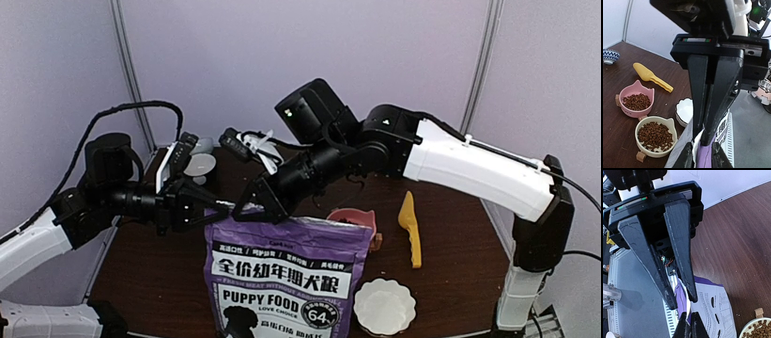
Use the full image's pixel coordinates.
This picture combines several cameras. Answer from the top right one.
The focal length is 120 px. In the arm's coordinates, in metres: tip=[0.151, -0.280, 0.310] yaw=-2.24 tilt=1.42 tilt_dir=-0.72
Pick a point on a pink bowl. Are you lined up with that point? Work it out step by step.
Pink bowl: at (645, 91)
Going straight down, the gripper lands at: (702, 148)
Gap right in the image ≈ -0.143 m
Gap up in the image ≈ 0.303 m
Image right, in the arm's axes = (cos(yaw), sin(yaw)) = (cos(-2.24), sin(-2.24)) = (-0.620, -0.784)
Image up, in the arm's axes = (-sin(yaw), cos(yaw)) = (0.784, -0.620)
Move = gap right × image right + gap up × image up = -0.143 × (-0.620, -0.784) + 0.303 × (0.784, -0.620) = (0.326, -0.076) m
Goal = tip + move = (0.151, -0.280) + (0.326, -0.076) = (0.477, -0.356) m
Length of the move = √(0.326² + (-0.076)²) = 0.335 m
Lined up (within 0.02 m)? 0.335 ≥ 0.02, so no
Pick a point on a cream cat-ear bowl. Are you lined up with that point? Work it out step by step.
Cream cat-ear bowl: at (669, 124)
Going straight down, the gripper lands at: (702, 148)
Gap right in the image ≈ -0.022 m
Gap up in the image ≈ 0.191 m
Image right, in the arm's axes = (cos(yaw), sin(yaw)) = (cos(-2.24), sin(-2.24)) = (-0.620, -0.784)
Image up, in the arm's axes = (-sin(yaw), cos(yaw)) = (0.784, -0.620)
Move = gap right × image right + gap up × image up = -0.022 × (-0.620, -0.784) + 0.191 × (0.784, -0.620) = (0.163, -0.101) m
Goal = tip + move = (0.151, -0.280) + (0.163, -0.101) = (0.314, -0.381) m
Length of the move = √(0.163² + (-0.101)²) = 0.192 m
Lined up (within 0.02 m)? 0.192 ≥ 0.02, so no
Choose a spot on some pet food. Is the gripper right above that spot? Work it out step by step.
Pet food: at (656, 136)
Going straight down, the gripper lands at: (702, 148)
Gap right in the image ≈ -0.053 m
Gap up in the image ≈ 0.139 m
Image right, in the arm's axes = (cos(yaw), sin(yaw)) = (cos(-2.24), sin(-2.24)) = (-0.620, -0.784)
Image up, in the arm's axes = (-sin(yaw), cos(yaw)) = (0.784, -0.620)
Move = gap right × image right + gap up × image up = -0.053 × (-0.620, -0.784) + 0.139 × (0.784, -0.620) = (0.142, -0.045) m
Goal = tip + move = (0.151, -0.280) + (0.142, -0.045) = (0.293, -0.325) m
Length of the move = √(0.142² + (-0.045)²) = 0.149 m
Lined up (within 0.02 m)? 0.149 ≥ 0.02, so no
